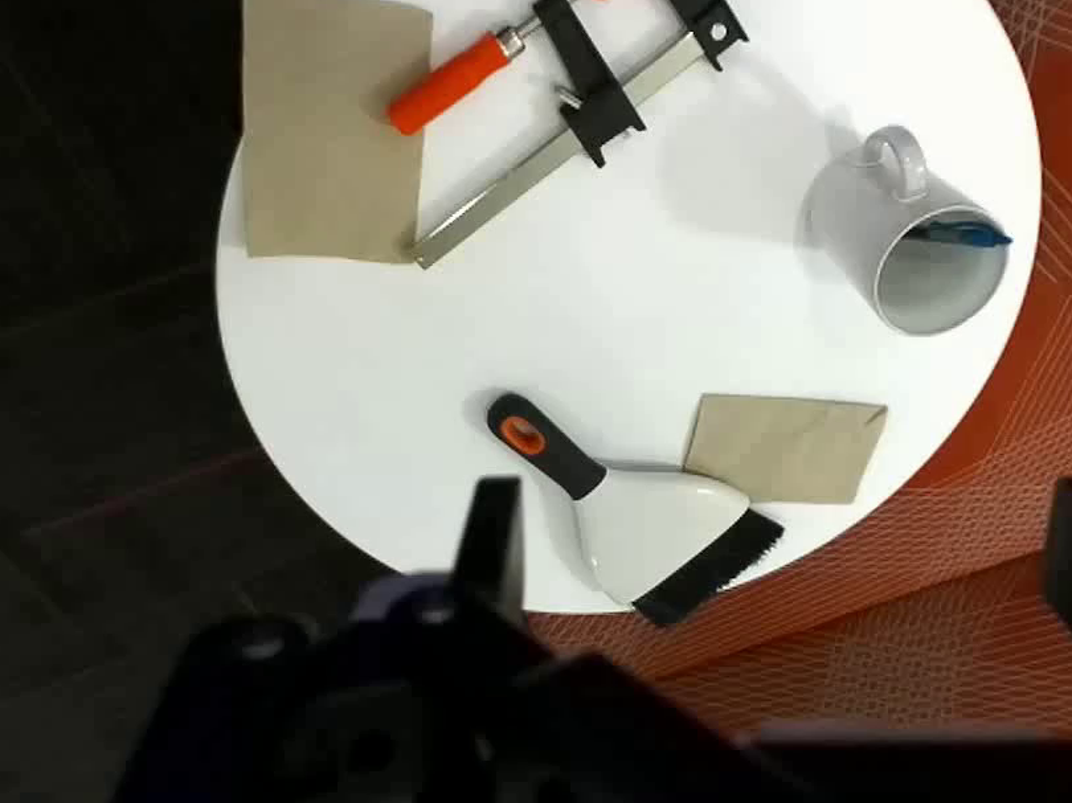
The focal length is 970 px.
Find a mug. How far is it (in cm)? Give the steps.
Pixel: (883, 204)
Endpoints: (835, 161), (977, 309)
Size in the image = sqrt((977 - 835)^2 + (309 - 161)^2) = 205 px
Actual size ≈ 13.7 cm
Distance = focal length * actual size / size in the image = 970 * 13.7 / 205 = 64.8 cm
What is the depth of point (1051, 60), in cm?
98.3
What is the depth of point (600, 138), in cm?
60.7
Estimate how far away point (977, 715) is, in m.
1.262
